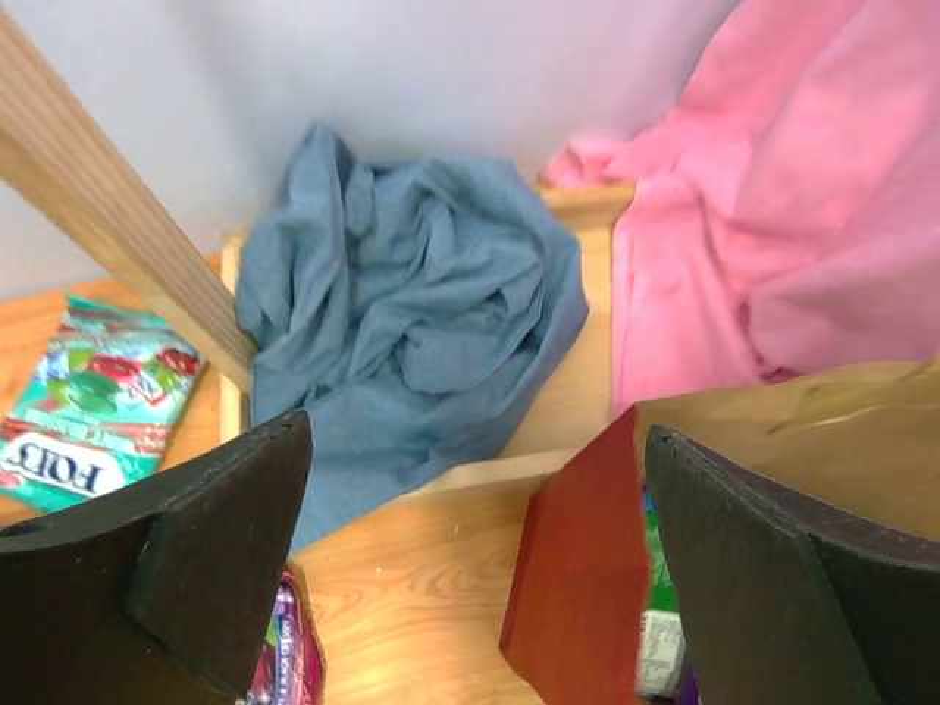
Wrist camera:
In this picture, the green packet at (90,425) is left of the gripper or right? Left for the green packet at (90,425).
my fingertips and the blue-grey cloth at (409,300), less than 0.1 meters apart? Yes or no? no
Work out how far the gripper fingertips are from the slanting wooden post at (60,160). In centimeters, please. Distance is 18.7 centimeters.
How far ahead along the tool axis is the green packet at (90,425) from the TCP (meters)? 0.150 meters more.
